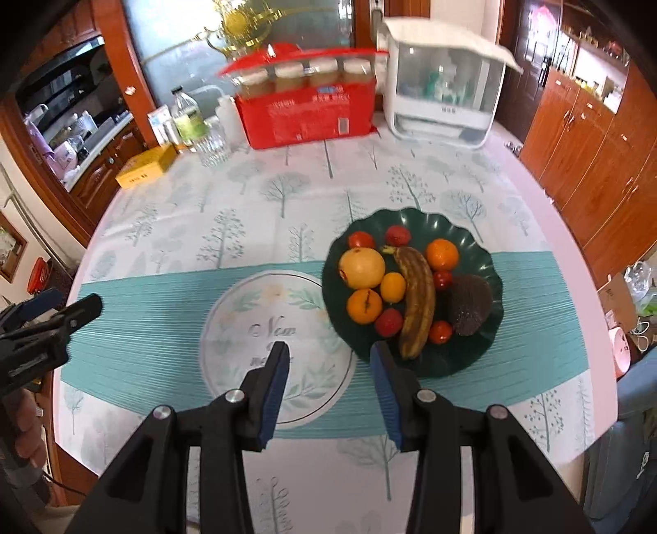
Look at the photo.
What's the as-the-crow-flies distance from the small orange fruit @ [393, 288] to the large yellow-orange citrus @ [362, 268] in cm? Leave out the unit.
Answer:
4.3
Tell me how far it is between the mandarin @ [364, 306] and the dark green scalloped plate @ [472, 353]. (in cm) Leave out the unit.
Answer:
14.1
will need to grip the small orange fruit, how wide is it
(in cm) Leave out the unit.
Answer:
3.2
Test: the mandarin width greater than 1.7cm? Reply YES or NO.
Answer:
YES.
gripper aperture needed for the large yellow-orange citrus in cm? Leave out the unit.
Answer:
5.5
